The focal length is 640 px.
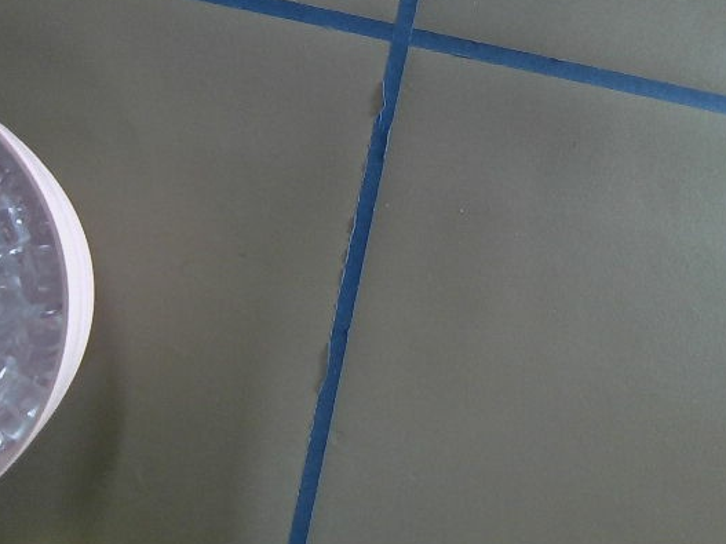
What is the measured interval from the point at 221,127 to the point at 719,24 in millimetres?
290

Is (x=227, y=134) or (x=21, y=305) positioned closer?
(x=21, y=305)

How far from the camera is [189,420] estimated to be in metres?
0.36

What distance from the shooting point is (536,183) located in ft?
1.17

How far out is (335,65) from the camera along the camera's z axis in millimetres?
354

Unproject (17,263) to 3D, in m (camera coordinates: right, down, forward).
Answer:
(-0.161, -0.004, 0.305)

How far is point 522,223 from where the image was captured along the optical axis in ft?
1.18

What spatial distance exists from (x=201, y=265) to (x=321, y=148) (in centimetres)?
9.4

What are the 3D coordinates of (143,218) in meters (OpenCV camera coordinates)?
(-0.121, -0.030, 0.359)

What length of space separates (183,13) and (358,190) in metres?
0.14

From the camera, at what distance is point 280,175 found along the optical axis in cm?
35.8

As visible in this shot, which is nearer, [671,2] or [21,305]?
[21,305]

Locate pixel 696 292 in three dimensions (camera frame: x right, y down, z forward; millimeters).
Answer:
(192, 12, 360)

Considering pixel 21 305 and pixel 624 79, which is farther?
pixel 624 79

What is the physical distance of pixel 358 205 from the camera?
1.176ft

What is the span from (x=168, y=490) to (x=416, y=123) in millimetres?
249

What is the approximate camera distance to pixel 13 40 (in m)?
0.35

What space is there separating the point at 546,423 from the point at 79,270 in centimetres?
25.8

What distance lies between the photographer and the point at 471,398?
0.36 metres

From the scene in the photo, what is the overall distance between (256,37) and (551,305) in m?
0.22

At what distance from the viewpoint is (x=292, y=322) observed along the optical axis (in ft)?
1.19
